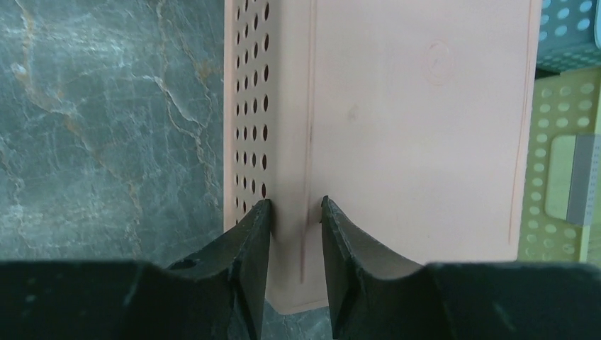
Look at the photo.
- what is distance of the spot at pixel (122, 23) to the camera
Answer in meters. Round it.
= 0.17
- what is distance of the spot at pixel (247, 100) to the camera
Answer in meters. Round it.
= 0.17
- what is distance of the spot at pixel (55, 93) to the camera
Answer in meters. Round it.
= 0.16
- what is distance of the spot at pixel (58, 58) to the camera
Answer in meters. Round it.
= 0.16
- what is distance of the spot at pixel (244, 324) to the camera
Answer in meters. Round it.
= 0.08
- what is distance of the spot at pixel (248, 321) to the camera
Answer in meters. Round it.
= 0.08
